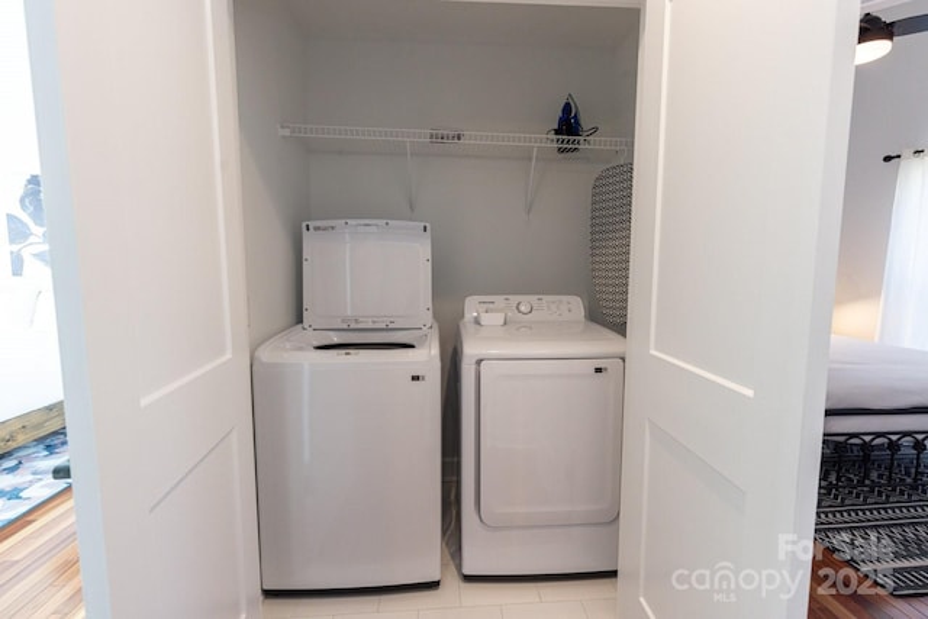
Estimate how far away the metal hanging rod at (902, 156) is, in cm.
361.6
